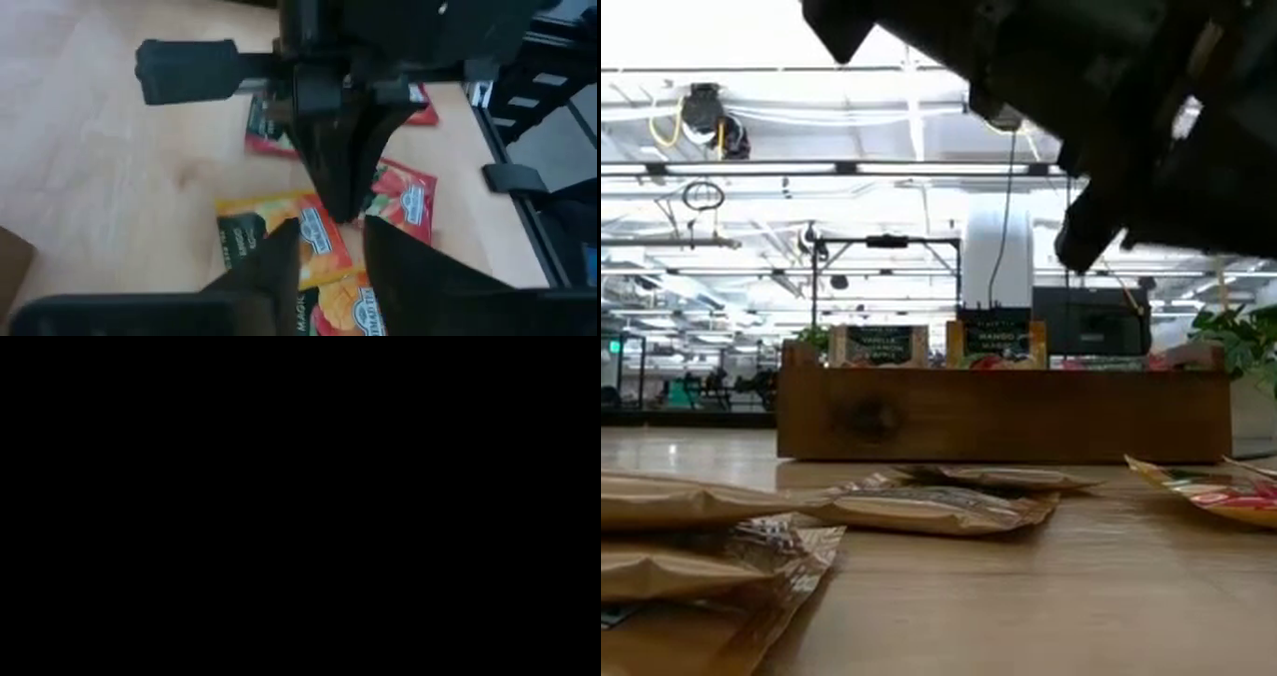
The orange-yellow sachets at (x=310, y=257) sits 8 cm from the gripper's fingertips.
